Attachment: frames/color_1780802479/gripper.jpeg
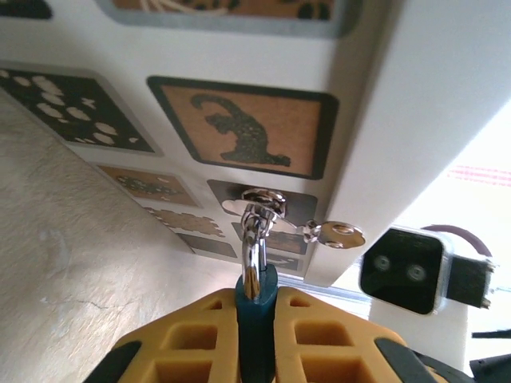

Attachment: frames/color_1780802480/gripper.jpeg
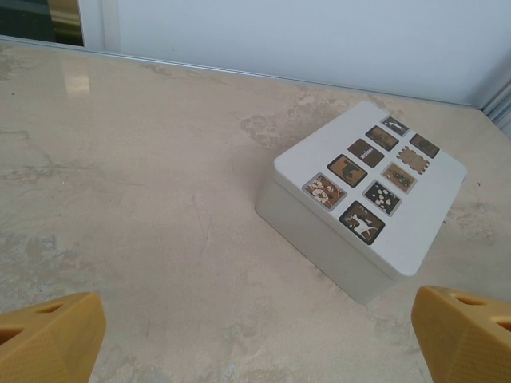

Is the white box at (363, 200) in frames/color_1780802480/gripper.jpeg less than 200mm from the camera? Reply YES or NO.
NO
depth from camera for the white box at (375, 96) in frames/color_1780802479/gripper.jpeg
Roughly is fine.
42mm or so.
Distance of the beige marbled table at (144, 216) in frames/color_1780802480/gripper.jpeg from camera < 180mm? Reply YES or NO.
NO
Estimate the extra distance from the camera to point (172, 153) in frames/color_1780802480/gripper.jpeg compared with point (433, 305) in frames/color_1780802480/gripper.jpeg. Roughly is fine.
Roughly 334mm.
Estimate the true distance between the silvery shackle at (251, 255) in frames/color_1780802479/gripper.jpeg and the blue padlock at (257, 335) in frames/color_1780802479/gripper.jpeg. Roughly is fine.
Looks like 19mm.
